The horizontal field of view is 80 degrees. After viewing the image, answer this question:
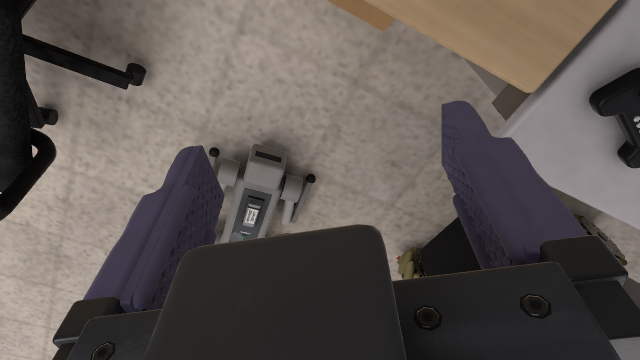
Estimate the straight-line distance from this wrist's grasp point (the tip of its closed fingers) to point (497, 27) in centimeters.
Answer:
39.7

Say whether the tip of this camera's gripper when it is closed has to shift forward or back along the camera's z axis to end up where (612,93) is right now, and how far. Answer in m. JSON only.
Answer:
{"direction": "forward", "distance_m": 0.318}

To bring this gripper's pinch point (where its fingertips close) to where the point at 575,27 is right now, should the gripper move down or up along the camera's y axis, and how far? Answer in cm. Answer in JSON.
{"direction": "up", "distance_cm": 16.9}

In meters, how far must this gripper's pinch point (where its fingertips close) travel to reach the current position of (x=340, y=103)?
1.16

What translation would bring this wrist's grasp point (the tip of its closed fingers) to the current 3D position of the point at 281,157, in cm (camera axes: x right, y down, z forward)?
(-13.4, -6.6, 115.0)

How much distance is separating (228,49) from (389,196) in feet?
2.69

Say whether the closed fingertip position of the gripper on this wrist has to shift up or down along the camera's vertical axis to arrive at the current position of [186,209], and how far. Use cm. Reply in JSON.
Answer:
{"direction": "down", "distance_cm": 2.1}

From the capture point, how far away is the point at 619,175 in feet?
1.92

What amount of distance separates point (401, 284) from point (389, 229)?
5.317 ft

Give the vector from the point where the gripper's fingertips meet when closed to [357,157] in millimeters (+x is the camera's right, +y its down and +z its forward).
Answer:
(139, -73, 1269)

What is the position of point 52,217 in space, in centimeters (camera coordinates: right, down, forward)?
(-112.5, 15.8, 160.2)

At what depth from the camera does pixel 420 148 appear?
1.40 m

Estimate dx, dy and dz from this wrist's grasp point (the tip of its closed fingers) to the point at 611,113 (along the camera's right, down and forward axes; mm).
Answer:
(372, -74, 331)

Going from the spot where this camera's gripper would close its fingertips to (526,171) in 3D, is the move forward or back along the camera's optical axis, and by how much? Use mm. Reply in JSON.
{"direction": "back", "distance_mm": 53}

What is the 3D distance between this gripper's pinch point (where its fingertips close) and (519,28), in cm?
41.2

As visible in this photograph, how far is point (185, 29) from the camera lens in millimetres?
1144

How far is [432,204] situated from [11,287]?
2058mm

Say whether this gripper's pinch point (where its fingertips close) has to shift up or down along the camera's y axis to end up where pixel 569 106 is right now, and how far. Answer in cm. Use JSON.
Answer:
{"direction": "up", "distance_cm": 8.8}

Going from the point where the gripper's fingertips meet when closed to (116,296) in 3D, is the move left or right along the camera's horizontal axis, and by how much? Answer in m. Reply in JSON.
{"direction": "left", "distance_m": 0.053}

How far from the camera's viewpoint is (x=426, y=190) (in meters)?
1.52
